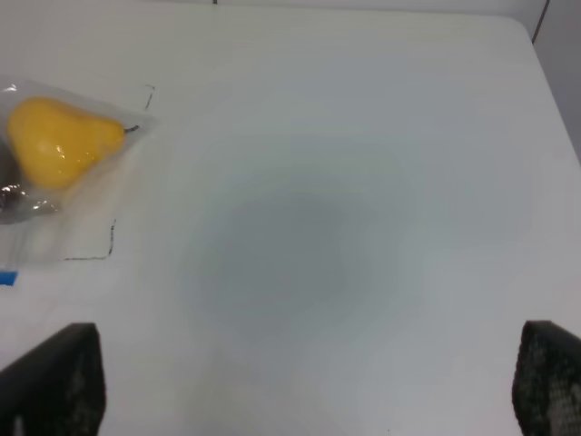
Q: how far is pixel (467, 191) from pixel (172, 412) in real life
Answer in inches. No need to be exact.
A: Looks like 13 in.
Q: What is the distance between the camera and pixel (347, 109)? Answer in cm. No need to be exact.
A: 58 cm or so.
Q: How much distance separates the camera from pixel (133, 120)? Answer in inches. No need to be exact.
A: It's 22 in away.
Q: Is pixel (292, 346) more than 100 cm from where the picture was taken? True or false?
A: false
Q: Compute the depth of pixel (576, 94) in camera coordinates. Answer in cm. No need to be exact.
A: Maybe 68 cm.
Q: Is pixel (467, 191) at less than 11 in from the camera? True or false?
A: false
